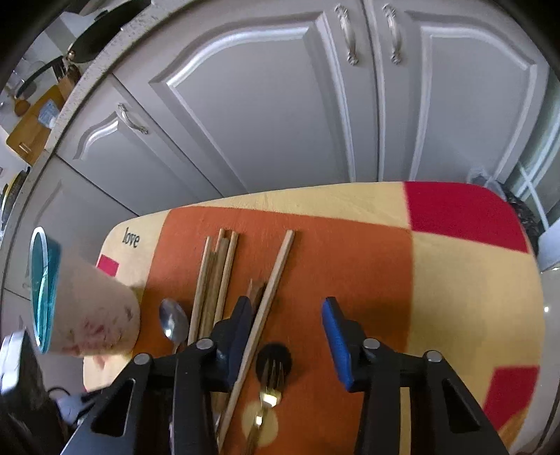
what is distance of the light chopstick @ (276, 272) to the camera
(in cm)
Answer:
The range from the camera to the light chopstick @ (276, 272) is 16.0 cm.
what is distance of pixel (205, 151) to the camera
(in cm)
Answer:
The range from the camera to pixel (205, 151) is 45.1 cm.
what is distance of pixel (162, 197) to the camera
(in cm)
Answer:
The range from the camera to pixel (162, 197) is 63.7 cm.
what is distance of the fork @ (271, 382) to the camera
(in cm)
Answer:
The range from the camera to the fork @ (271, 382) is 13.1 cm.
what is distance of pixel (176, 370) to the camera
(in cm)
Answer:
The range from the camera to pixel (176, 370) is 6.1 cm.
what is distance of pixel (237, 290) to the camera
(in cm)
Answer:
The range from the camera to pixel (237, 290) is 17.1 cm.
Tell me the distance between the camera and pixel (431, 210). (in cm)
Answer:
The image puts pixel (431, 210) at a depth of 14.1 cm.
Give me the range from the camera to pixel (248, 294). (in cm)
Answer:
The camera sees pixel (248, 294) at a depth of 16.2 cm.
